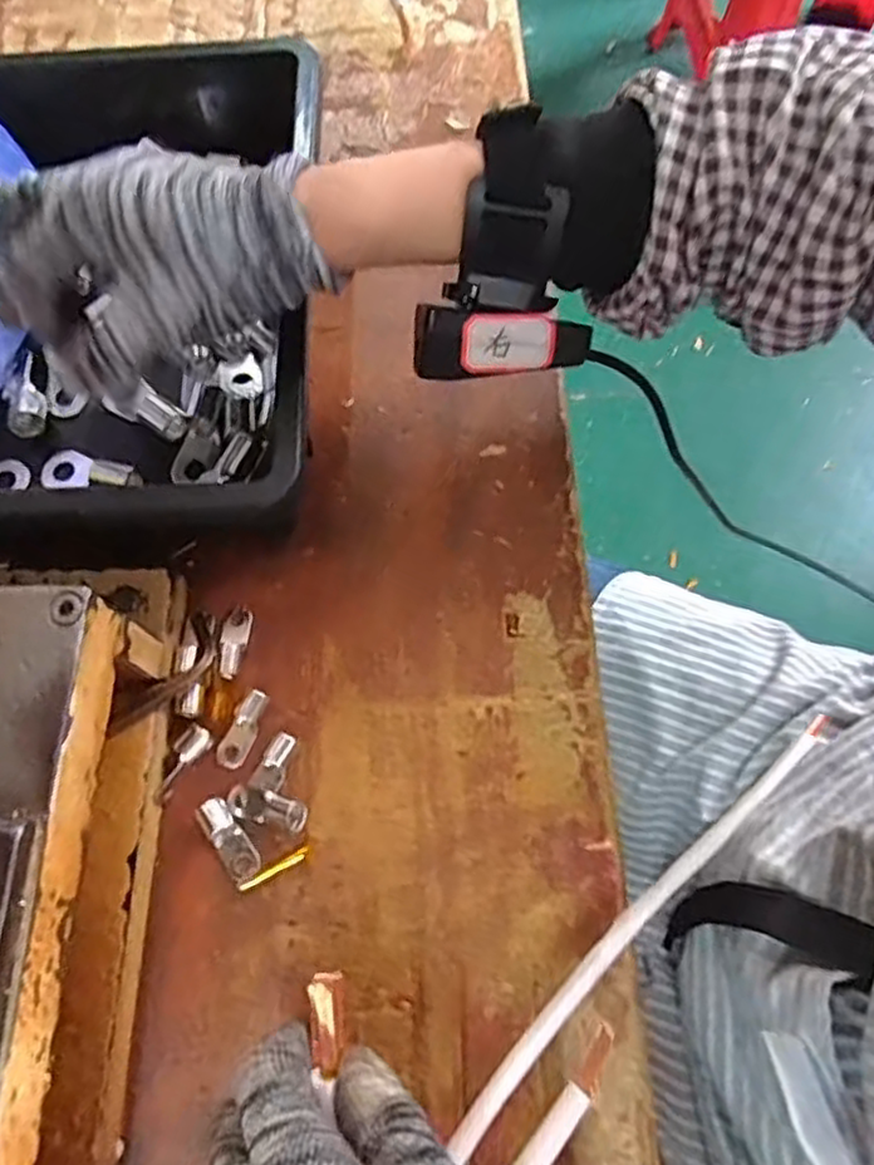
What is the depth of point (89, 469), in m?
0.358
